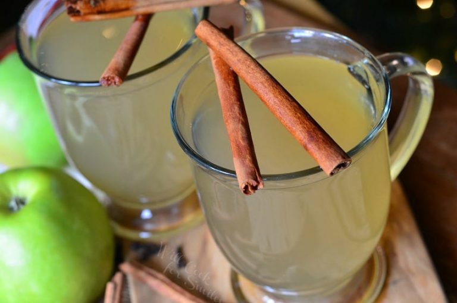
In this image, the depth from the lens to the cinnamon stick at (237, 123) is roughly 357 millimetres.
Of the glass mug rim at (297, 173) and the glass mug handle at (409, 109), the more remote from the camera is the glass mug handle.
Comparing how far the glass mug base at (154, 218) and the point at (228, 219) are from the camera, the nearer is the point at (228, 219).
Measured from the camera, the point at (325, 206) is 359 millimetres away.
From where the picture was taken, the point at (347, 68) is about 402 millimetres away.
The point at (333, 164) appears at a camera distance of 329 millimetres.
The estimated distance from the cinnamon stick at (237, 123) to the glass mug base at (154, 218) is 153 millimetres.
